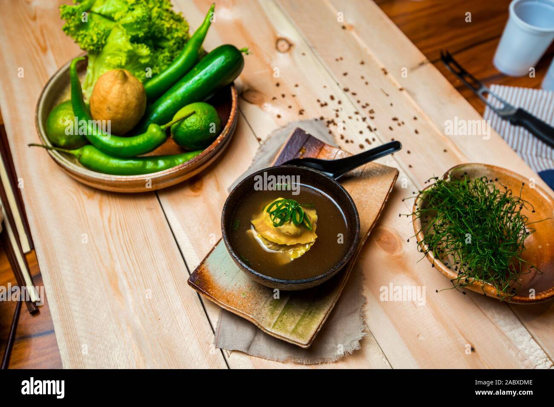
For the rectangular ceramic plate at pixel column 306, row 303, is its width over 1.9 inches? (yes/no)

yes

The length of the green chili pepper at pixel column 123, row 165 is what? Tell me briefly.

Roughly 6.6 inches at its longest.

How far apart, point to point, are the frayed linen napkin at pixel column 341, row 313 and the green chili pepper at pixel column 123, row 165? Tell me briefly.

About 10.2 inches.

